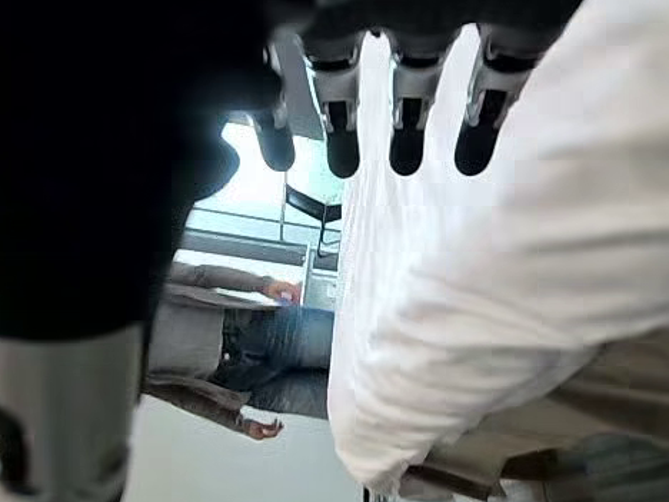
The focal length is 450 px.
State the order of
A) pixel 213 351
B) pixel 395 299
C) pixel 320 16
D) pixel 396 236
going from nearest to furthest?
pixel 320 16 < pixel 395 299 < pixel 396 236 < pixel 213 351

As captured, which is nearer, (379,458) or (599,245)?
(599,245)

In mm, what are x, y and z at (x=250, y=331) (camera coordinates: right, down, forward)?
(-201, 192, 1081)

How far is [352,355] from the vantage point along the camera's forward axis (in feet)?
2.140

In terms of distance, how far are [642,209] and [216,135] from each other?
218 mm

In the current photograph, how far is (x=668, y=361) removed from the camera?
0.377m

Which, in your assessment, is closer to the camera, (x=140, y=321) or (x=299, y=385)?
(x=140, y=321)

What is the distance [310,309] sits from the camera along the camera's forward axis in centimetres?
113.1

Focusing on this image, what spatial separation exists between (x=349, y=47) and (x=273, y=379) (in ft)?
3.483

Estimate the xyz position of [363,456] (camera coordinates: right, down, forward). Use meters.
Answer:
(0.051, 0.358, 0.786)

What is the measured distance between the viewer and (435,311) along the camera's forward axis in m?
0.388

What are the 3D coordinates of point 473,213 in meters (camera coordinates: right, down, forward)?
(0.096, -0.026, 0.312)

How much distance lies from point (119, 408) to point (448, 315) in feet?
1.092

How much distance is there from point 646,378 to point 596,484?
23.25 inches

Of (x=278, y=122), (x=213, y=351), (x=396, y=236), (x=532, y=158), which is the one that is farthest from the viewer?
(x=213, y=351)

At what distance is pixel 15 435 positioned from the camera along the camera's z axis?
0.063 meters

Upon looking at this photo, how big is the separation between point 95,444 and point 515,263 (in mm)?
257

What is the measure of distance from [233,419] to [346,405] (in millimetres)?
493

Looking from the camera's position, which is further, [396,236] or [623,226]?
[396,236]

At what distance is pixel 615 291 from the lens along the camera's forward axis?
0.792 ft

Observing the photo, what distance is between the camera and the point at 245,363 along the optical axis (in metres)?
1.088

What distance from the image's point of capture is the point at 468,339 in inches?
14.26

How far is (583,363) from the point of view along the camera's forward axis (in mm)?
381
